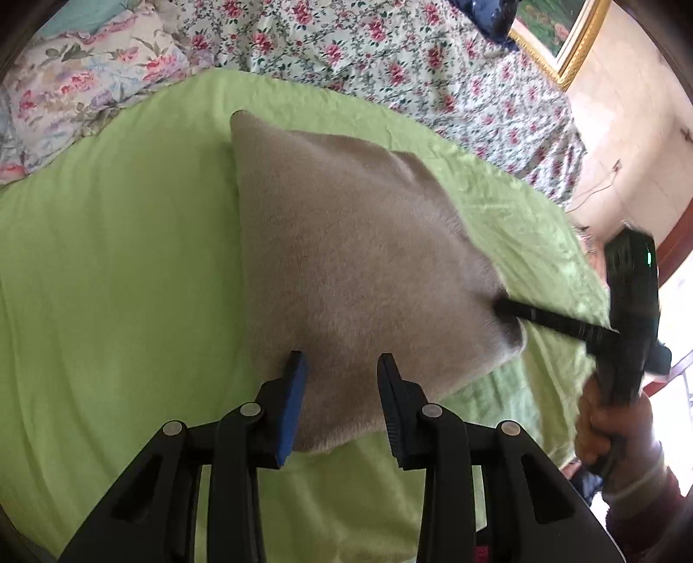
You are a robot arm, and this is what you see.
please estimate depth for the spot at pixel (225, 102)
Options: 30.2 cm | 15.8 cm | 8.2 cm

30.2 cm

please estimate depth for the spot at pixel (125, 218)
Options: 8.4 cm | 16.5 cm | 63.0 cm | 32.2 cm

16.5 cm

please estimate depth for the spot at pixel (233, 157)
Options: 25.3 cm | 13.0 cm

25.3 cm

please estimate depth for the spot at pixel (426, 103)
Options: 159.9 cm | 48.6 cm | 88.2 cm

48.6 cm

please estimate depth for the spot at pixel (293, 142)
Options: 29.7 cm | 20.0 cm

20.0 cm

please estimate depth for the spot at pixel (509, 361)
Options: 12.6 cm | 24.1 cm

24.1 cm

